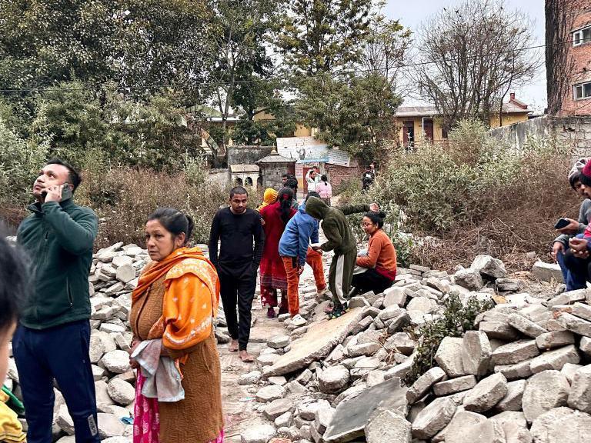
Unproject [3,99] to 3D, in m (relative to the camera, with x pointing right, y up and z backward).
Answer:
(-10.67, 4.46, -19.29)

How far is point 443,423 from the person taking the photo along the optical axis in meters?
3.25

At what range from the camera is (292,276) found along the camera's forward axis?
22.7 ft

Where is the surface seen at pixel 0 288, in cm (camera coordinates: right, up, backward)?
(-54, -12, -97)

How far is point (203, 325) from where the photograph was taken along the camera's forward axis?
9.26ft

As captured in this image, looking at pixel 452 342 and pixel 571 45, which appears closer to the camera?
pixel 452 342

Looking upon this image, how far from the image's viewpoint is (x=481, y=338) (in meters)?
3.61

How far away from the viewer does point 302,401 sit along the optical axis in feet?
15.4

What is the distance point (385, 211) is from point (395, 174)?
3.38 ft

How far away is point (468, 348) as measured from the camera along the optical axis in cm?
373

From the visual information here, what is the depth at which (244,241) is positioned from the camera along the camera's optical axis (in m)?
5.80

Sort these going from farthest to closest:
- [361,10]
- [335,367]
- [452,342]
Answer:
[361,10]
[335,367]
[452,342]

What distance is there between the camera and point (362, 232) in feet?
36.2

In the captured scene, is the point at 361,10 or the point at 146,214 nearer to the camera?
the point at 146,214

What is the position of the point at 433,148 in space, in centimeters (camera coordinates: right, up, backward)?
(299, 157, -1119)

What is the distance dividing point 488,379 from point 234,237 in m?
3.21

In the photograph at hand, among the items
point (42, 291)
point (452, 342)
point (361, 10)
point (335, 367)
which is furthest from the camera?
point (361, 10)

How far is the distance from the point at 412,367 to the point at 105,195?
10.4 m

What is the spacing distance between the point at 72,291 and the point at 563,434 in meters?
2.88

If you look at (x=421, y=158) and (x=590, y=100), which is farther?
(x=590, y=100)

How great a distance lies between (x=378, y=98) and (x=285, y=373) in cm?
2121

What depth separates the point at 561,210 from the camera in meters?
9.08

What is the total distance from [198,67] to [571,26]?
17102 mm
